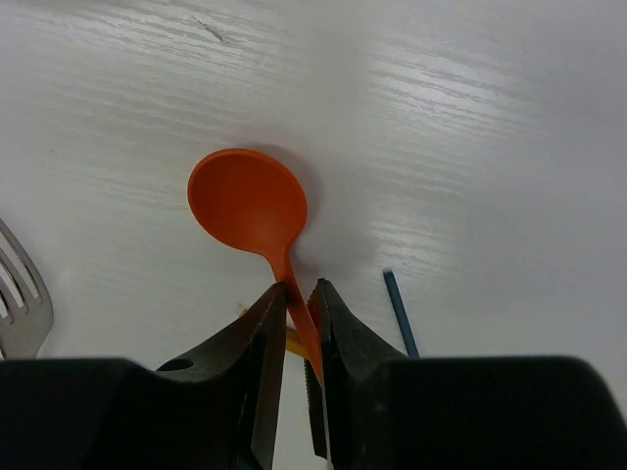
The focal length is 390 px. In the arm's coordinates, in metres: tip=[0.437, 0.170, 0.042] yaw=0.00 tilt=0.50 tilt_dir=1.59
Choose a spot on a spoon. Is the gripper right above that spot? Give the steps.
Spoon: pixel (250, 202)
Going straight down, the gripper lands at: (303, 273)
Error right in the image ≈ -0.018 m
Error up in the image ≈ 0.033 m
Image right, in the arm's axes = (cos(yaw), sin(yaw)) = (cos(0.00), sin(0.00)) = (1.000, 0.000)
Image up, in the arm's axes = (-sin(yaw), cos(yaw)) = (0.000, 1.000)
Move = error right × image right + error up × image up = -0.018 × (1.000, 0.000) + 0.033 × (0.000, 1.000) = (-0.018, 0.033) m
Goal = tip + move = (0.437, 0.170) + (-0.018, 0.033) = (0.419, 0.203) m
Length of the move = √((-0.018)² + 0.033²) = 0.038 m
Lined up (within 0.02 m)? 0.038 ≥ 0.02, so no
